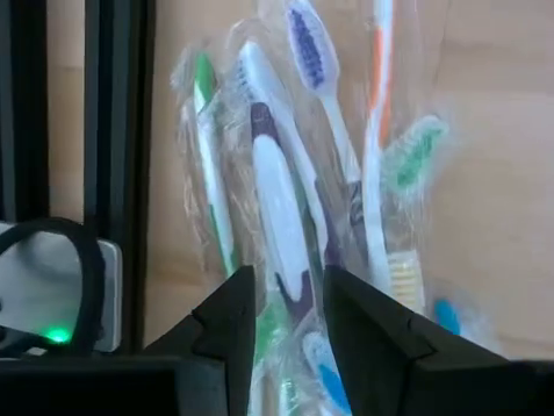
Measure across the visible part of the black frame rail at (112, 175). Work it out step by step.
Physical span ≈ 2.6 cm
Edge pixels: (85, 175), (147, 176)
Apparent span = √((147 - 85)² + (176 - 175)²) = 62 px
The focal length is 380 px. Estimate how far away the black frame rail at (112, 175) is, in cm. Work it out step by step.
Depth = focal length · physical span / apparent span = 380 · 2.6 / 62 = 15.9 cm
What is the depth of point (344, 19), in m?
0.138
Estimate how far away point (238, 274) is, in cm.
9.9
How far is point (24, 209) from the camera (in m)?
0.172
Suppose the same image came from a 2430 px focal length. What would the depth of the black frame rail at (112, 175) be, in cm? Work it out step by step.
Depth = focal length · physical span / apparent span = 2430 · 2.6 / 62 = 101.9 cm
